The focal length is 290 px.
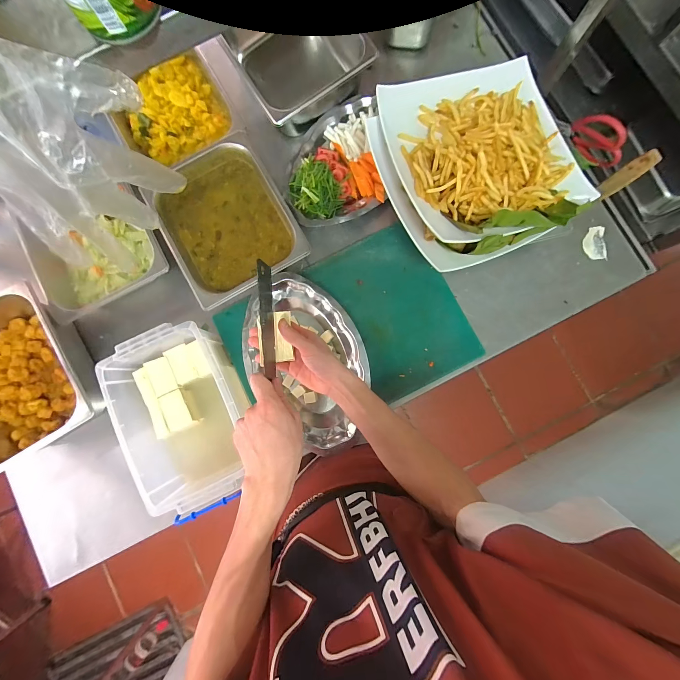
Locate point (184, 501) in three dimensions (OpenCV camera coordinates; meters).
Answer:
(-0.306, 0.318, 0.569)

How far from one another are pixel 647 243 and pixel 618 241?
0.574 metres

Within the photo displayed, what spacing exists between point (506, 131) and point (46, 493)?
130.6 centimetres

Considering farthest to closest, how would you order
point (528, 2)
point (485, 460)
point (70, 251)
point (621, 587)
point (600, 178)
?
1. point (485, 460)
2. point (528, 2)
3. point (600, 178)
4. point (70, 251)
5. point (621, 587)

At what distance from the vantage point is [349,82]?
2.324 feet

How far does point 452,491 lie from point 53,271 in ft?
3.431

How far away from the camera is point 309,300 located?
65.6cm

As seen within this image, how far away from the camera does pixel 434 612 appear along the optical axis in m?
0.241

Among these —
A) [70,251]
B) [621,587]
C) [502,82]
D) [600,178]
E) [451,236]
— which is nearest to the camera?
[621,587]

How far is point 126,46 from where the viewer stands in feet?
0.873

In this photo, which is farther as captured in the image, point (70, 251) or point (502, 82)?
point (502, 82)

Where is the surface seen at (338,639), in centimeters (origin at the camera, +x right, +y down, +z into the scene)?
(-0.2, 26.3, 25.3)

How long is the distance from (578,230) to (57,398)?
134.3 centimetres

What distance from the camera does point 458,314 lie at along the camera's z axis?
66.4 centimetres

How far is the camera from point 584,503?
0.326 m

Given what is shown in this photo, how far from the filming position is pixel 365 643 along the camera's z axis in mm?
243

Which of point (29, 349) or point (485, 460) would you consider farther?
point (485, 460)

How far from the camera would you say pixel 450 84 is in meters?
0.641

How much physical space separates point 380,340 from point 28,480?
0.894 metres

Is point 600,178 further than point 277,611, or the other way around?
point 600,178

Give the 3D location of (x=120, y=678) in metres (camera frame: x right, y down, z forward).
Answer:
(-1.148, 1.768, 1.506)

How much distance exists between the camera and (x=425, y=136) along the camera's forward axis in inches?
23.56

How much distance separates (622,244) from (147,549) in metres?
2.596
